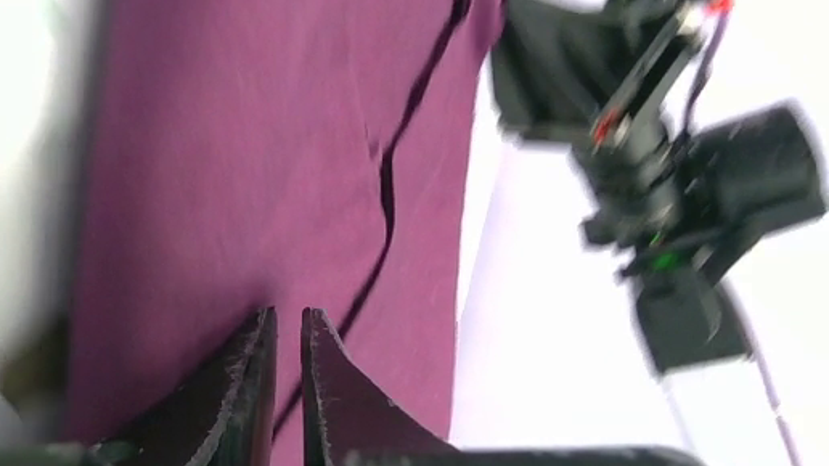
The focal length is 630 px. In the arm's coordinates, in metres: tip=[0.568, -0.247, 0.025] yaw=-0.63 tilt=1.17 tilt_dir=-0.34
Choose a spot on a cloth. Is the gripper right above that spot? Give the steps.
Cloth: at (285, 129)
Going straight down, the gripper lands at: (267, 307)
Error right in the picture ≈ 0.012 m
Error up in the picture ≈ 0.042 m
Picture right, in the arm's axes = (cos(yaw), sin(yaw)) = (cos(-0.63), sin(-0.63)) = (0.808, -0.589)
Picture up, in the arm's axes = (-sin(yaw), cos(yaw)) = (0.589, 0.808)
Move = error right × picture right + error up × picture up = 0.012 × (0.808, -0.589) + 0.042 × (0.589, 0.808) = (0.034, 0.027) m
Goal = tip + move = (0.568, -0.247) + (0.034, 0.027) = (0.602, -0.220) m
Length of the move = √(0.034² + 0.027²) = 0.043 m
Lined up (within 0.02 m)? 0.043 ≥ 0.02, so no
